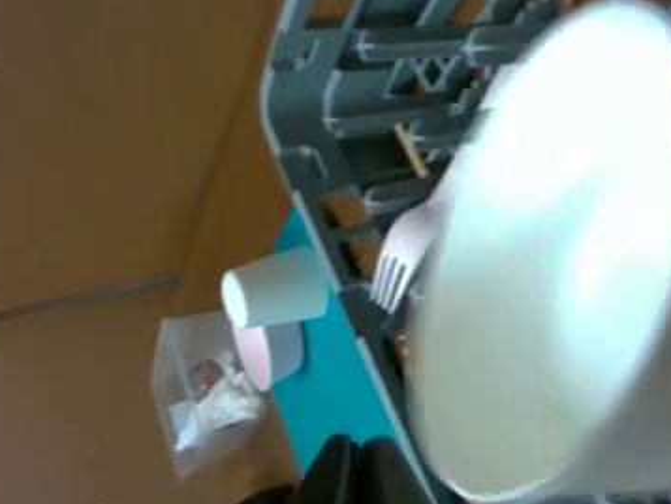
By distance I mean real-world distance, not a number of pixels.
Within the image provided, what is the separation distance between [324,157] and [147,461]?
0.91 metres

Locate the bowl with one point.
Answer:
(572,247)

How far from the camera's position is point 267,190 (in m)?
0.67

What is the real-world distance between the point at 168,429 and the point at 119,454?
0.11 metres

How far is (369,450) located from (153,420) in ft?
3.72

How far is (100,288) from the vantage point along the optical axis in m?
1.09

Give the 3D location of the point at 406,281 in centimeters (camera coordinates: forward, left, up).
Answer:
(29.0, -3.4, -1.4)

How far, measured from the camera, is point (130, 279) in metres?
1.11

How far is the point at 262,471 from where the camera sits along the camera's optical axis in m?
0.92

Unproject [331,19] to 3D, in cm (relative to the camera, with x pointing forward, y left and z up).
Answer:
(33.4, 0.2, 12.8)

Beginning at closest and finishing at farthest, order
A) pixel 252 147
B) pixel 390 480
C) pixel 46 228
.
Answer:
pixel 390 480, pixel 252 147, pixel 46 228

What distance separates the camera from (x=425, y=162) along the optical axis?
0.38m

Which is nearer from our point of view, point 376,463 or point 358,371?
point 376,463

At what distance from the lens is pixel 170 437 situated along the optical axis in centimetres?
105.4

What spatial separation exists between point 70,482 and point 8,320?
0.964ft

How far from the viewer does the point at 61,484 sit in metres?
1.03

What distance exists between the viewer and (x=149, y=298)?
46.73 inches

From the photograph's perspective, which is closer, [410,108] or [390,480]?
[390,480]
